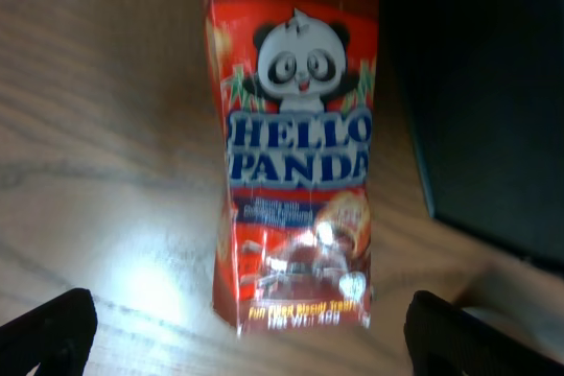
Left of the end effector or right of it, where's the red panda snack packet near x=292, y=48? right
I'd like to know the vertical offset, gripper frame, from my fingers' line to the red panda snack packet. Give it in centimetres. up 6.4
If the gripper moves 3 cm in the direction it points, is it still short of the red panda snack packet, or not? Write 1 for yes and 0 for no. 1
